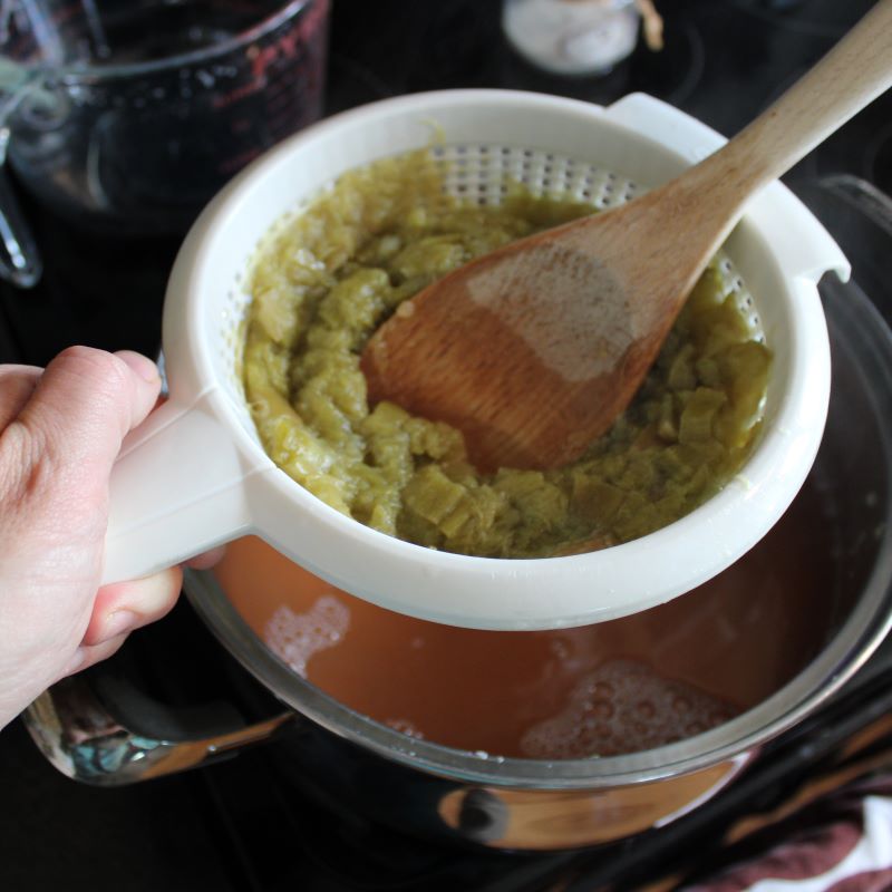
The camera sees the metal pot handle at (x=136, y=736) at a depth of 0.451 metres.
Relative to the camera, the point at (x=265, y=375) sits at a depth of 0.495 metres.
The point at (x=94, y=292) lies at roughly 0.622 metres from the camera.
